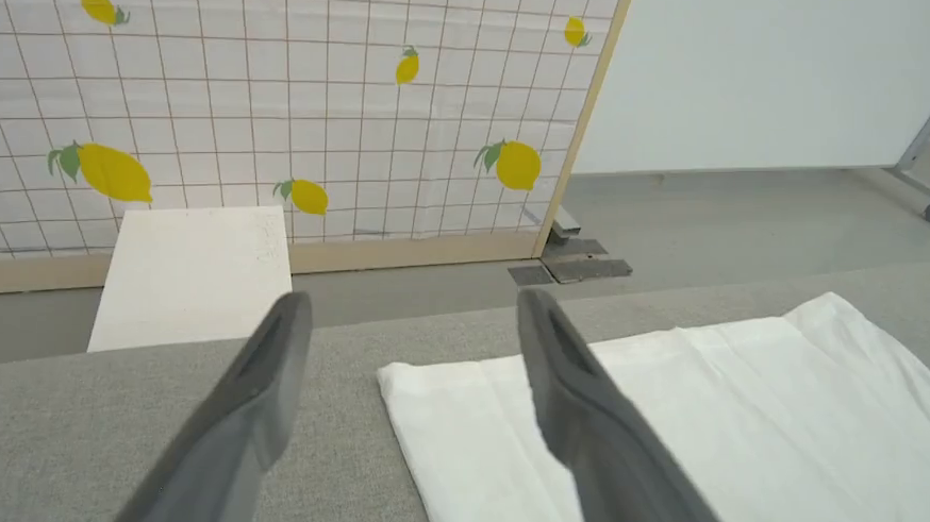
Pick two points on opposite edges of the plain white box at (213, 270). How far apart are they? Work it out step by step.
Real size ~ 22.6 cm
Edge pixels: (105, 281), (289, 264)
Size in the image = sqrt((289 - 105)**2 + (281 - 264)**2) = 185 px
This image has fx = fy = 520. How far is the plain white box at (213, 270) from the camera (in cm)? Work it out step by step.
Depth = focal length * real size / size in the image = 520 * 22.6 / 185 = 63.5 cm
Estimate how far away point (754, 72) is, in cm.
104.1
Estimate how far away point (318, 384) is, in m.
0.29
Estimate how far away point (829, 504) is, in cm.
25.1
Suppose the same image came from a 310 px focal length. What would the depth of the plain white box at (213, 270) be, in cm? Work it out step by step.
Depth = focal length * real size / size in the image = 310 * 22.6 / 185 = 37.9 cm
